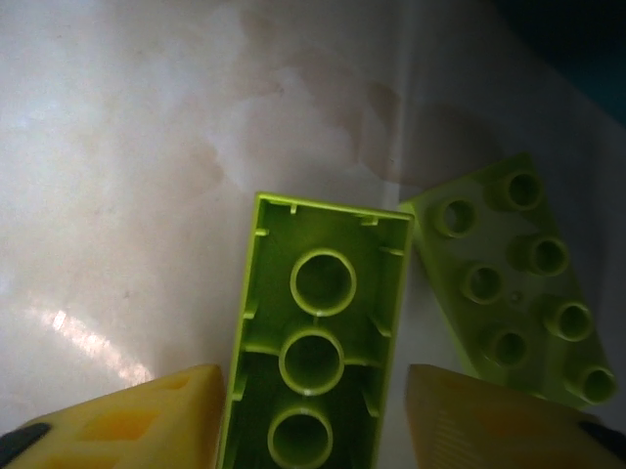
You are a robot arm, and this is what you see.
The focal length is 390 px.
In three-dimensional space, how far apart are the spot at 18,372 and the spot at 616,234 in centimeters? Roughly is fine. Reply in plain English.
Between the spot at 18,372 and the spot at 616,234, the distance is 16 centimeters.
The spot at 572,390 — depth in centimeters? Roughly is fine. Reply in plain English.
The depth of the spot at 572,390 is 9 centimeters.
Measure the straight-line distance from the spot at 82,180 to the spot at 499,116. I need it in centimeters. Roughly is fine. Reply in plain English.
The segment joining the spot at 82,180 and the spot at 499,116 has a length of 11 centimeters.
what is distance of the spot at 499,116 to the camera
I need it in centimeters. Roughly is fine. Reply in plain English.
The estimated depth of the spot at 499,116 from the camera is 10 centimeters.
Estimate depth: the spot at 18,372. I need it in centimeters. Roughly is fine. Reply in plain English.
Looking through the camera, the spot at 18,372 is about 9 centimeters away.
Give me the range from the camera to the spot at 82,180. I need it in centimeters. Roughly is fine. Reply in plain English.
From the viewpoint of this photo, the spot at 82,180 is 9 centimeters away.
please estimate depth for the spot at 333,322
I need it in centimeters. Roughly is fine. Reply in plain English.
Along the camera's viewing axis, the spot at 333,322 is 8 centimeters out.
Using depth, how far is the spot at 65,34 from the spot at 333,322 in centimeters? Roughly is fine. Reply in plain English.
The distance of the spot at 65,34 from the spot at 333,322 is about 9 centimeters.
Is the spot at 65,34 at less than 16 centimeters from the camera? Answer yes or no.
yes
